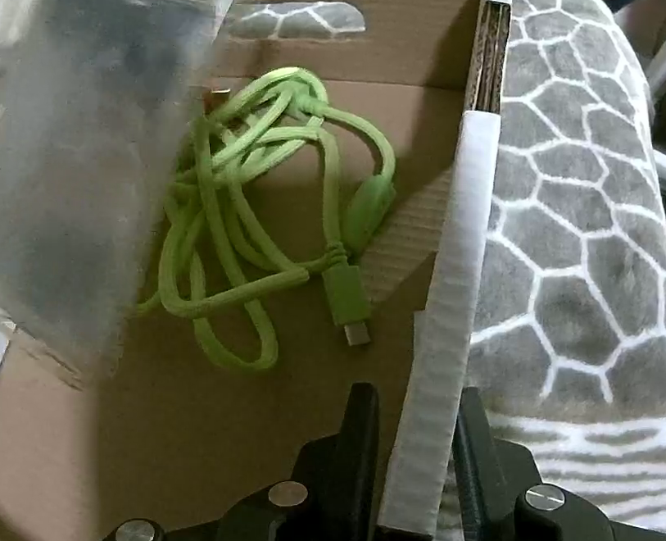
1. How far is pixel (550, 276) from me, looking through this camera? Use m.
The depth is 0.155 m.
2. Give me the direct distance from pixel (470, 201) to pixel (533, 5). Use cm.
19.7 cm
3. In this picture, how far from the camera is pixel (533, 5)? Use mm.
Roughly 228 mm.
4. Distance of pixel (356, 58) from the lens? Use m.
Somewhere near 0.199 m.
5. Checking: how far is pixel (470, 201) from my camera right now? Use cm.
I'd estimate 10.0 cm.
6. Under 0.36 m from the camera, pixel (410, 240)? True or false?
true
